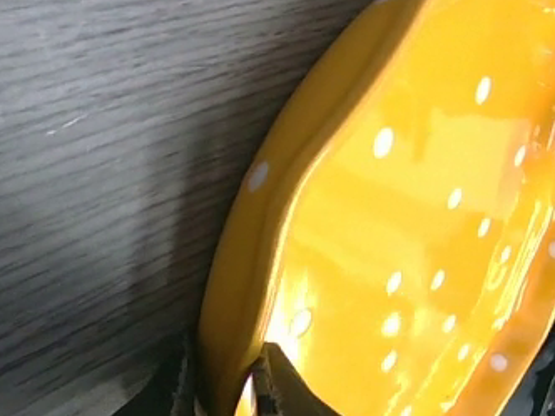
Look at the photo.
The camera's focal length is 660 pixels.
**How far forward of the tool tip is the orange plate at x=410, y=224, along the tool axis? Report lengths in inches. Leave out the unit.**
1.8

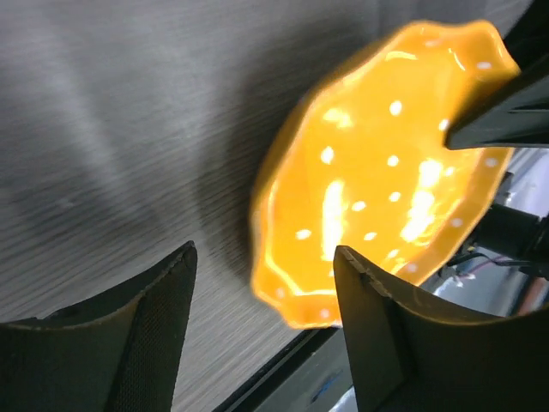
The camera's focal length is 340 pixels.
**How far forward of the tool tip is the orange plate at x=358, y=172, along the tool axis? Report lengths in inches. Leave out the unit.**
2.0

